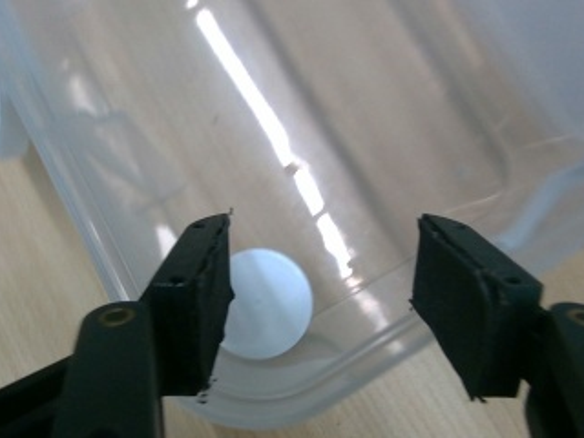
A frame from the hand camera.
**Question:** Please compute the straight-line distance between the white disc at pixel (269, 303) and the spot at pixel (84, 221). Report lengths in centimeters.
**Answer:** 10.5 cm

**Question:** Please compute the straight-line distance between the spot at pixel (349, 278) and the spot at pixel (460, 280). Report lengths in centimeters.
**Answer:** 12.8 cm

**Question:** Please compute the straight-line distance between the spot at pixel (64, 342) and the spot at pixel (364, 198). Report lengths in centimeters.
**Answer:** 16.9 cm

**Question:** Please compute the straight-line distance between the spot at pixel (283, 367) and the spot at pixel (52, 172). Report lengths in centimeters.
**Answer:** 15.8 cm

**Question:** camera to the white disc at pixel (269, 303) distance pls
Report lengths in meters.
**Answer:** 0.200 m

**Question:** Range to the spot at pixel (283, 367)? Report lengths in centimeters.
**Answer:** 19.8 cm

